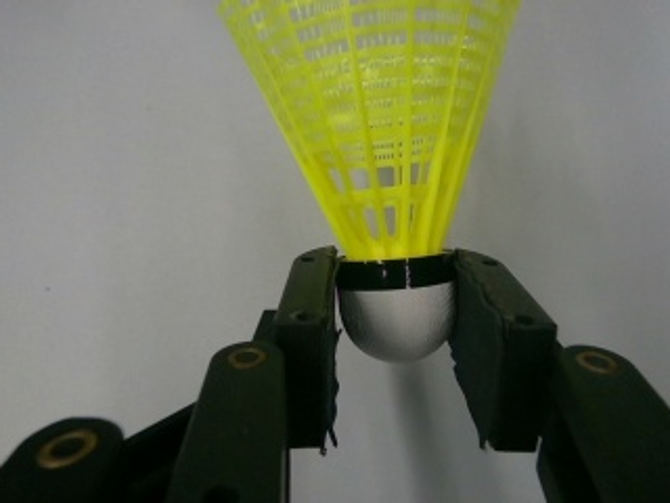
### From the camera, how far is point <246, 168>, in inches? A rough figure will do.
6 in

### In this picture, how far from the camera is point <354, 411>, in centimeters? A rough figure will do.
14 cm

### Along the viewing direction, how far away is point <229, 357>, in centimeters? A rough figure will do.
7 cm

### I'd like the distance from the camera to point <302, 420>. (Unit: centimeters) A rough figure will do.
7 cm

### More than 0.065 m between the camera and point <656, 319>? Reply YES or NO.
YES

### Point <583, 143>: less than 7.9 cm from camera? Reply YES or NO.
NO

